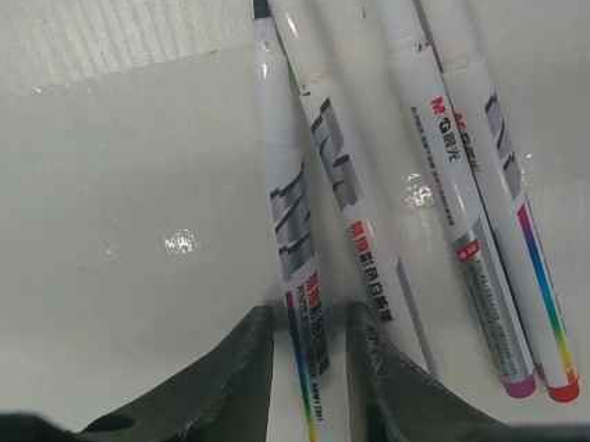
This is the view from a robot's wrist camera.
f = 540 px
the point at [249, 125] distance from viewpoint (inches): 5.1
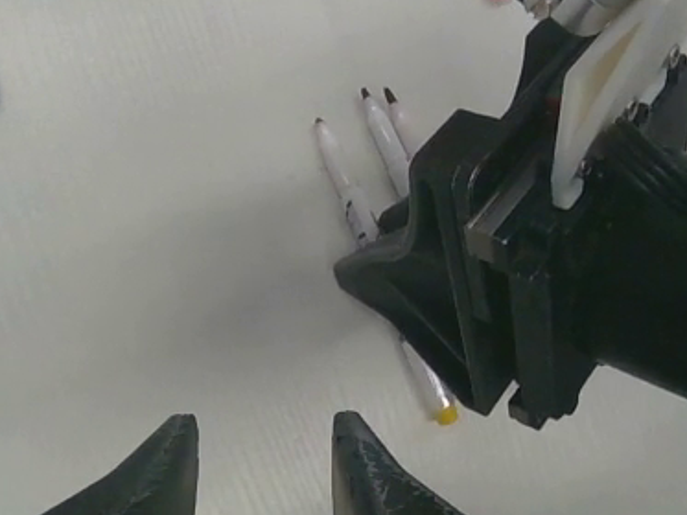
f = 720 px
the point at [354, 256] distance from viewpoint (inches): 9.9
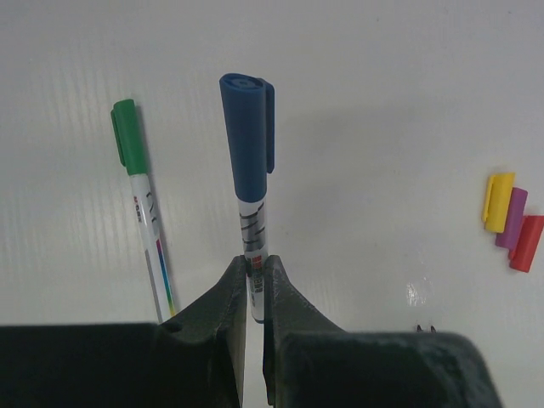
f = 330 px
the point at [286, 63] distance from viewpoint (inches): 7.9
